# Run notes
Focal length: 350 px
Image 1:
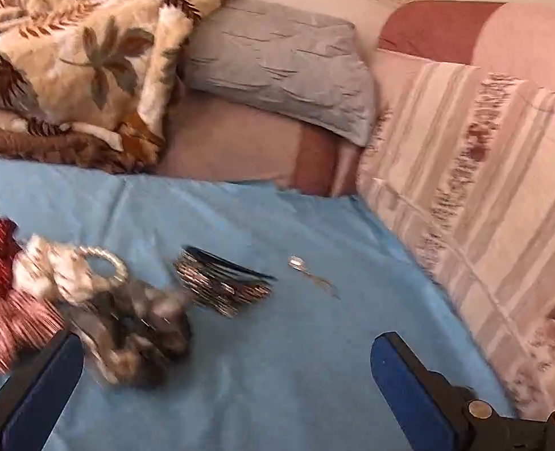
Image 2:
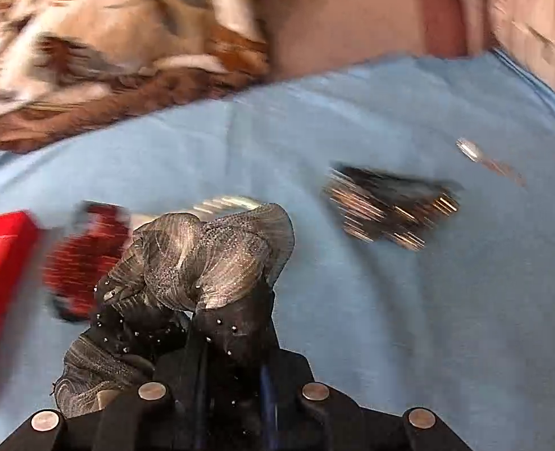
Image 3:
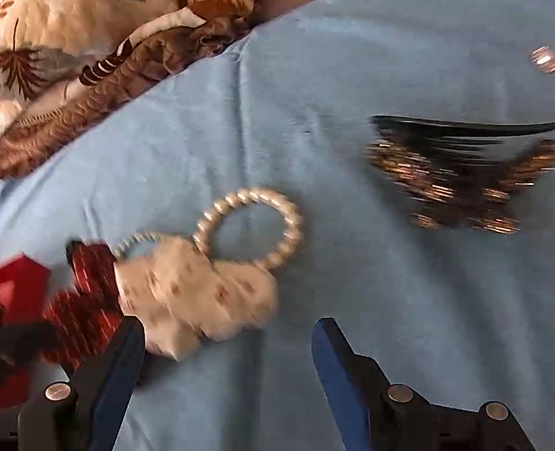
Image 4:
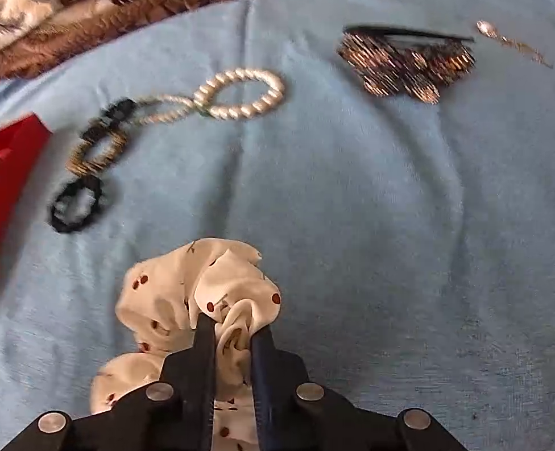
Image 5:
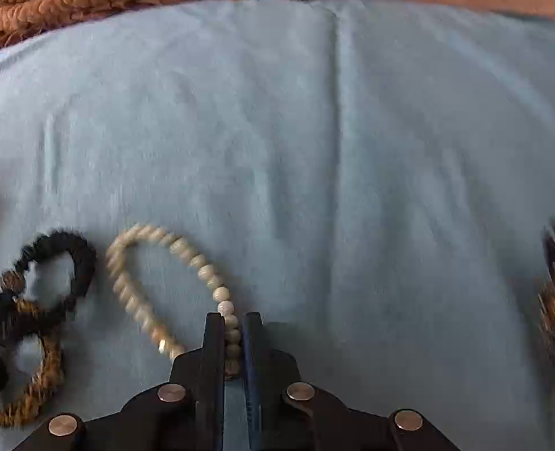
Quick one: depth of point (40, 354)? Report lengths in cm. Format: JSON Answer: {"answer_cm": 11.7}
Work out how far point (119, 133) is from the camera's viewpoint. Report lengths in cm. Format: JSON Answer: {"answer_cm": 17.6}
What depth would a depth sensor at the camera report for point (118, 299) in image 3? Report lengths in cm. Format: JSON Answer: {"answer_cm": 19.6}
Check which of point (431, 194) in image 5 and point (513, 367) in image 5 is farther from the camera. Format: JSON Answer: {"answer": "point (431, 194) in image 5"}
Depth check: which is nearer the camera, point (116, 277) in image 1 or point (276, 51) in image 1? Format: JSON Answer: {"answer": "point (116, 277) in image 1"}
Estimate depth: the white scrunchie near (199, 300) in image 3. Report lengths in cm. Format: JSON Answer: {"answer_cm": 14.5}
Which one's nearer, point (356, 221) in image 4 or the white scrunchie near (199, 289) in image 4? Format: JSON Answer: {"answer": "white scrunchie near (199, 289) in image 4"}
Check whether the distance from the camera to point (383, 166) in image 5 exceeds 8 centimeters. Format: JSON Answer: {"answer": true}
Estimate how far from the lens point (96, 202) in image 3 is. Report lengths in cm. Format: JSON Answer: {"answer_cm": 31.2}
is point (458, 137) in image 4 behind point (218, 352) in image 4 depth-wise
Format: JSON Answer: {"answer": true}
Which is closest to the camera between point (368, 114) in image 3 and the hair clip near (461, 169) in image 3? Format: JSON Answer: {"answer": "hair clip near (461, 169) in image 3"}
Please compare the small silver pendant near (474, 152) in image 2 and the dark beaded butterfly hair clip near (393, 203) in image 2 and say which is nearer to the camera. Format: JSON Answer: {"answer": "dark beaded butterfly hair clip"}
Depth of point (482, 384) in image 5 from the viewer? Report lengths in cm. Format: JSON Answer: {"answer_cm": 10.5}
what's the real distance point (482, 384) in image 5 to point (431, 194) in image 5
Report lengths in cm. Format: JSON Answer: {"answer_cm": 8.3}
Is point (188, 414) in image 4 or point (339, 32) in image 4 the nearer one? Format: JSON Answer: {"answer": "point (188, 414) in image 4"}
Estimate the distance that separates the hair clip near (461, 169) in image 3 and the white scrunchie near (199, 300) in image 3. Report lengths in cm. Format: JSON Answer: {"answer_cm": 12.6}
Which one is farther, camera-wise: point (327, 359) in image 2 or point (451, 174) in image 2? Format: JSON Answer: {"answer": "point (451, 174) in image 2"}
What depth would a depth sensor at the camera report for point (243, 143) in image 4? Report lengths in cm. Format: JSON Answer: {"answer_cm": 23.6}
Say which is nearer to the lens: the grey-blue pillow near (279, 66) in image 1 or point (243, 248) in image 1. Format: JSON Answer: {"answer": "point (243, 248) in image 1"}
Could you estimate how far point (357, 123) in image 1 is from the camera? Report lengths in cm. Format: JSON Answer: {"answer_cm": 63.5}
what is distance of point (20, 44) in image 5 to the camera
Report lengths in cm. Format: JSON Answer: {"answer_cm": 27.6}
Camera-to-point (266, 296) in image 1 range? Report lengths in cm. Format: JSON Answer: {"answer_cm": 37.6}
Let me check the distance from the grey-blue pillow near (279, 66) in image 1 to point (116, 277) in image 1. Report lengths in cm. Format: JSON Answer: {"answer_cm": 44.3}
